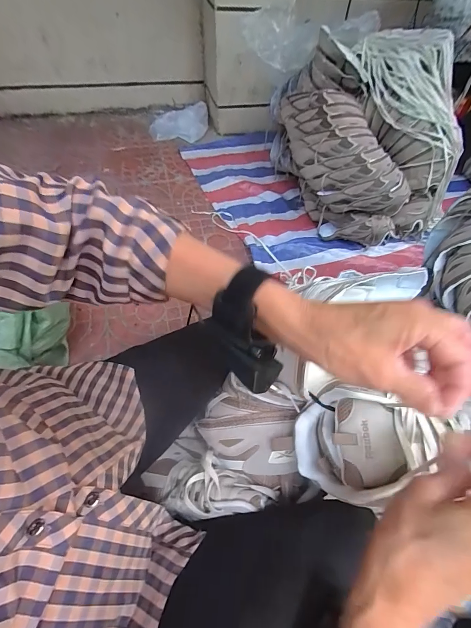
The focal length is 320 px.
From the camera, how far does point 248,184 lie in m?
1.32

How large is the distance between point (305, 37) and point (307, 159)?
303mm

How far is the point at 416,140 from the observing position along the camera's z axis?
0.93 meters

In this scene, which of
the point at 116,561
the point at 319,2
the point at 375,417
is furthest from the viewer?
the point at 319,2

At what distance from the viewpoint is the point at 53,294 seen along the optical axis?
0.28 metres

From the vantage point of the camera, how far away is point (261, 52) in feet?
3.43

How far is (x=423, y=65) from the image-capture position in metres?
0.88

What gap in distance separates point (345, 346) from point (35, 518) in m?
0.24

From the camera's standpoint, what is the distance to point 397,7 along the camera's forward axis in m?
1.19

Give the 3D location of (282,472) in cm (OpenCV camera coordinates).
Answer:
(6.0, 20.1, 38.6)

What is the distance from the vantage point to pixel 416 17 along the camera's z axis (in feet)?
3.90

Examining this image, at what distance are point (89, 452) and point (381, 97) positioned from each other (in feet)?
3.78

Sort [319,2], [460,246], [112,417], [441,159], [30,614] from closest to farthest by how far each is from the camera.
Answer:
1. [30,614]
2. [112,417]
3. [460,246]
4. [441,159]
5. [319,2]

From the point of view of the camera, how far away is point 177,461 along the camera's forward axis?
451mm

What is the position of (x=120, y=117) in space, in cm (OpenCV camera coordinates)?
(-50.3, -86.8, 155.1)

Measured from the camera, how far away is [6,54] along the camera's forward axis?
4.754ft

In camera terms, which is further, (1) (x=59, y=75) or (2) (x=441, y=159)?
(1) (x=59, y=75)

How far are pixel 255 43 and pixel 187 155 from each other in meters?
0.49

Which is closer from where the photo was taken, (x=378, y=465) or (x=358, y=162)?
(x=378, y=465)

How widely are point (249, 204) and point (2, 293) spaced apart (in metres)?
1.12

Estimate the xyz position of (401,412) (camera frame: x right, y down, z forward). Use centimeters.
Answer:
(16.8, 10.2, 30.7)

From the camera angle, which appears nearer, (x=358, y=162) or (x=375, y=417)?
(x=375, y=417)

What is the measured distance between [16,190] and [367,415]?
0.35m
